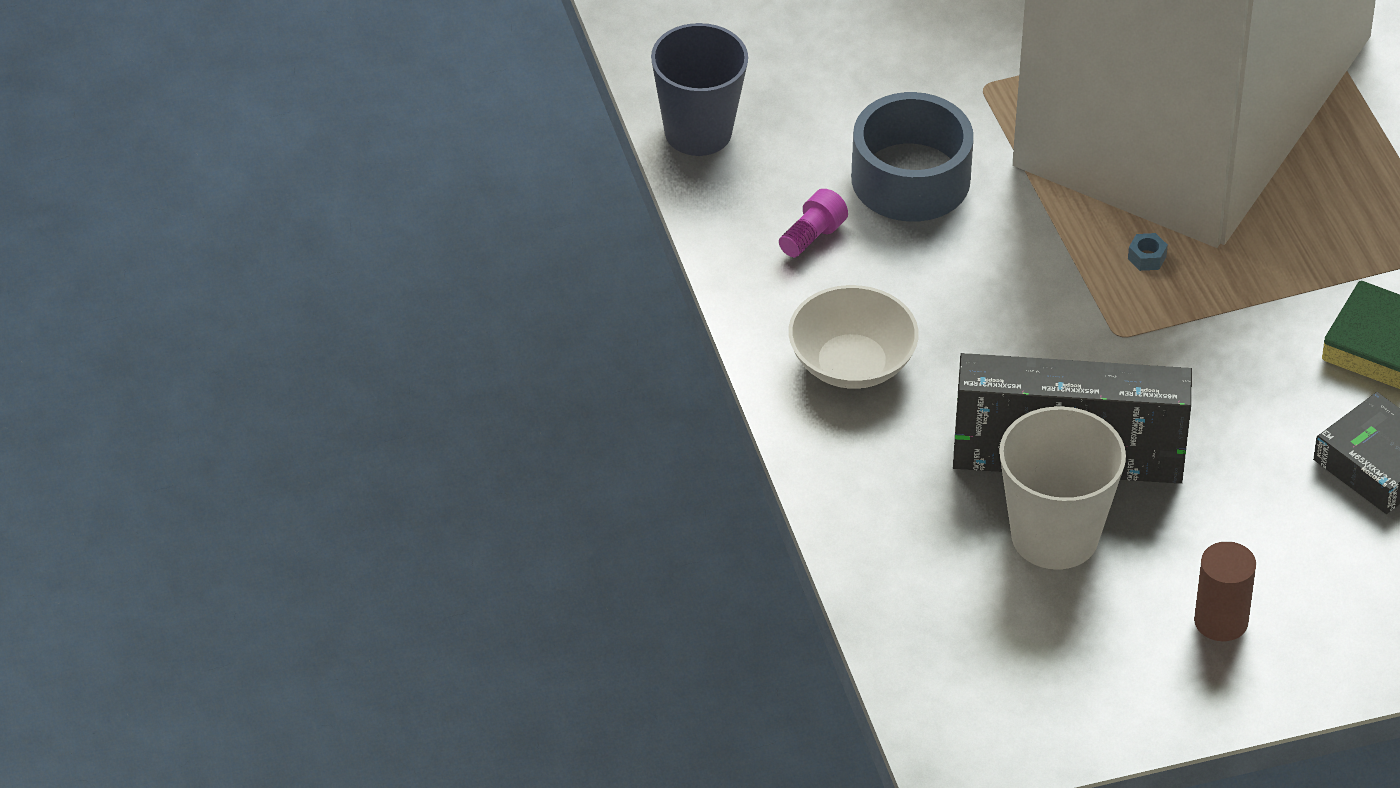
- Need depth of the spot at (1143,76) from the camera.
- 4.21 m
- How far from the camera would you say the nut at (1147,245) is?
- 4.28 m
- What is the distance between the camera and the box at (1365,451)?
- 4.12 m
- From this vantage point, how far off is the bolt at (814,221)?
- 4.27 m
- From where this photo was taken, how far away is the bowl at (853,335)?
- 4.22 m
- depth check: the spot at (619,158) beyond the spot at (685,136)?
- yep
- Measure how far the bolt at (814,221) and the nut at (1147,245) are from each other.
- 0.25 m
